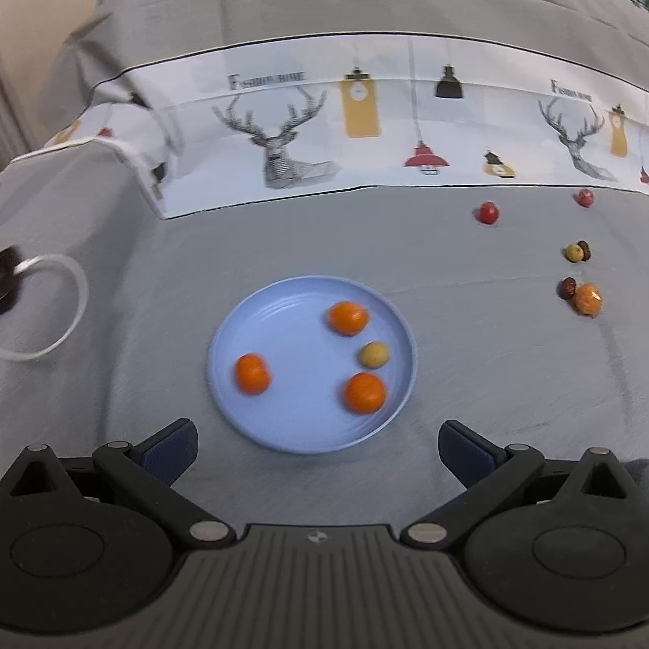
Does the orange seen at (x=366, y=393) have a width smaller than 0.08 metres? Return JSON.
=> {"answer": true}
quick depth q: does the orange seen at (x=366, y=393) need to go farther from the cam or closer to the cam to get to the printed deer-pattern cloth seen at (x=313, y=113)? Return JSON.
=> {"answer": "farther"}
Direction in the image for moving the printed deer-pattern cloth seen at (x=313, y=113) to the orange seen at (x=366, y=393)? Answer up or down. Return JSON.
=> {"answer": "down"}
What is the camera-frame offset (left/right, up/down, forward/back) of the orange seen at (x=366, y=393) relative to the light blue plate seen at (x=280, y=323)? Give it in m. Use signs: + is right and up and forward. Return JSON.
=> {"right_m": 0.08, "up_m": -0.06, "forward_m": -0.07}
